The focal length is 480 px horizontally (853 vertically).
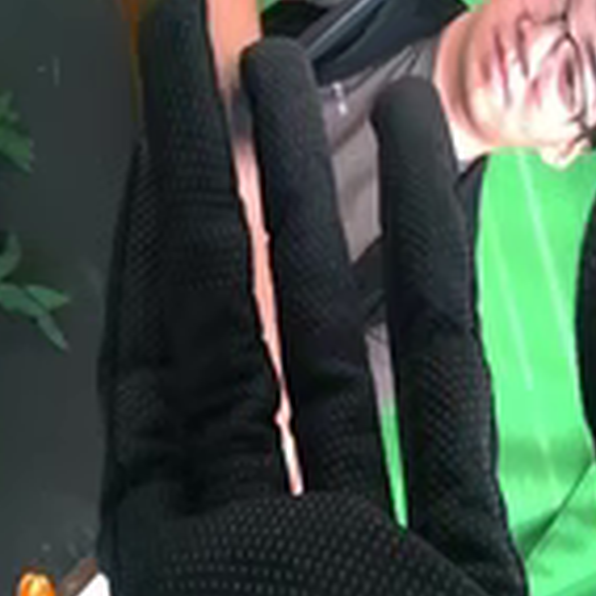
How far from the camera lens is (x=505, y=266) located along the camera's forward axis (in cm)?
141.7

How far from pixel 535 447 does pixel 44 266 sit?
150.2cm

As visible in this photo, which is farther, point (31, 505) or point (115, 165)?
point (115, 165)

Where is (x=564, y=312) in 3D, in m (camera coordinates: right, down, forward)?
(0.791, 0.024, 1.393)

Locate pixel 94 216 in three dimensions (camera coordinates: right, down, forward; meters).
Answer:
(-0.134, -0.030, 0.313)

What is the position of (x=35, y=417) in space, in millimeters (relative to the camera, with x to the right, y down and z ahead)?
(-127, 33, 231)

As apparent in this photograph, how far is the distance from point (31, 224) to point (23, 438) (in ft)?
0.233

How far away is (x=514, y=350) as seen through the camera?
143.6cm

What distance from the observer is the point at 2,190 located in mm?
243

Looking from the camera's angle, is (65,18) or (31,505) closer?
(31,505)

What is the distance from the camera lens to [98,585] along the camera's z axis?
0.805ft

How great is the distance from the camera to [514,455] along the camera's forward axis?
1.471 metres

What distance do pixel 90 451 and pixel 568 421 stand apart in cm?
150.1

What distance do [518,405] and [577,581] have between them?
0.377 metres

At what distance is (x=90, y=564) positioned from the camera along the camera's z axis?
0.243m

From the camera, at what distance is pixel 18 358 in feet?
0.752

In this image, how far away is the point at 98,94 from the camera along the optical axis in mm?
350

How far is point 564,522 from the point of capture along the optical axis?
148.2 centimetres

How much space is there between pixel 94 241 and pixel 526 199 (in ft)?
4.452

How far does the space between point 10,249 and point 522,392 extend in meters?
1.480
